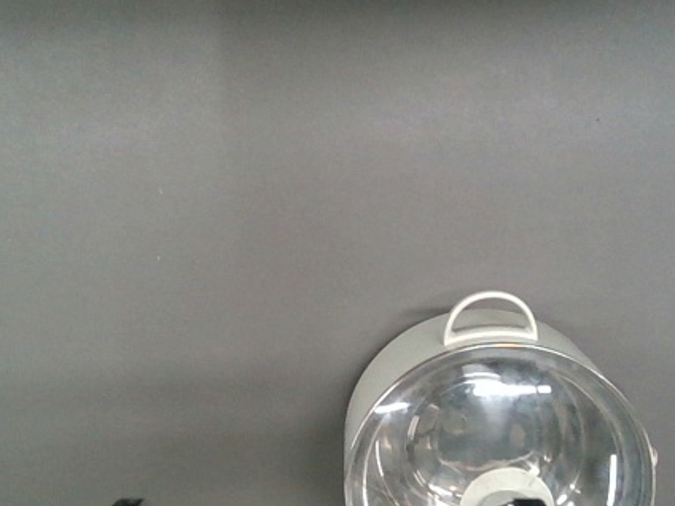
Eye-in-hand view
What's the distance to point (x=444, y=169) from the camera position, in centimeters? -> 56.6 cm
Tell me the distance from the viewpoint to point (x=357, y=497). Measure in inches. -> 18.6 in
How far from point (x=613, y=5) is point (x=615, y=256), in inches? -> 8.7 in
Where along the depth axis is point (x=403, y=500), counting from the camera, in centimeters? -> 53.6 cm
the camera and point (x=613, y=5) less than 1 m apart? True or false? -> true
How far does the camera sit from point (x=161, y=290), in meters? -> 0.586 m
